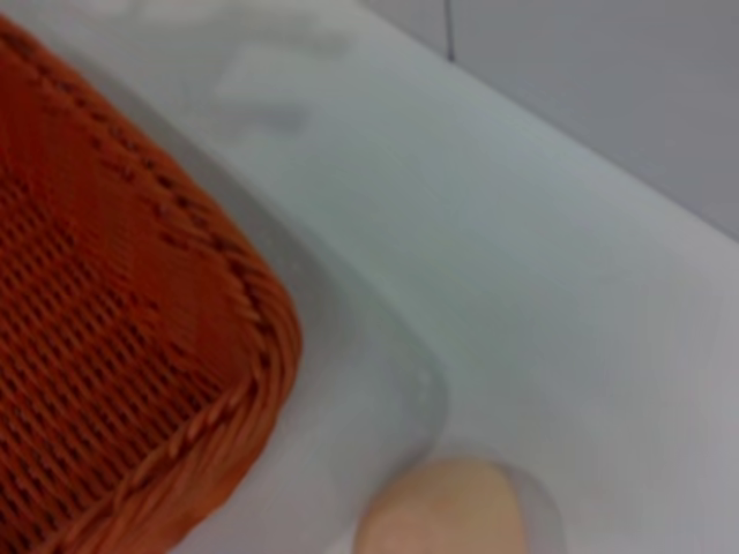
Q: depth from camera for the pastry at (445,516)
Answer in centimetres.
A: It's 24.7 centimetres away.
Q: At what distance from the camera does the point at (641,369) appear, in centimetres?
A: The point at (641,369) sits about 27.4 centimetres away.
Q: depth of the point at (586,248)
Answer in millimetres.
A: Close to 301 millimetres.
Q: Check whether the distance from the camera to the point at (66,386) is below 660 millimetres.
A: Yep
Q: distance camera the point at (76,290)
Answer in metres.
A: It's 0.305 metres away.
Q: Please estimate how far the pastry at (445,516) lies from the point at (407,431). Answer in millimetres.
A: Around 38 millimetres, point to point.
